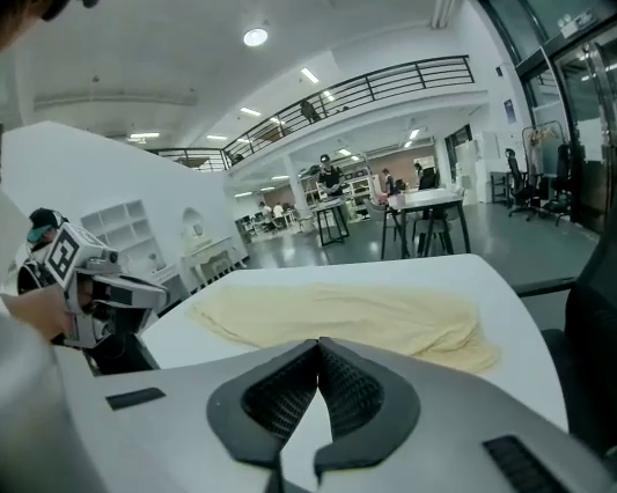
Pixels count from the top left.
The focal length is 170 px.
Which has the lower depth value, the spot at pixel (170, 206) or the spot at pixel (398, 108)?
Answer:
The spot at pixel (170, 206).
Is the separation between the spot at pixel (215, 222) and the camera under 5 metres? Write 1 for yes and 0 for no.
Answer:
1
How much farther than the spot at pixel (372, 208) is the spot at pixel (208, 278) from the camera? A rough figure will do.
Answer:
1.0 metres.
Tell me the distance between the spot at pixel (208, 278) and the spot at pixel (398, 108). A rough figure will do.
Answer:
5.5 metres.
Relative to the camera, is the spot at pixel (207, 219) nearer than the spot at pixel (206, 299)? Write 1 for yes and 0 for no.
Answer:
0
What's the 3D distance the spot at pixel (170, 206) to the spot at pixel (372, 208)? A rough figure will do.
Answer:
3.3 metres.
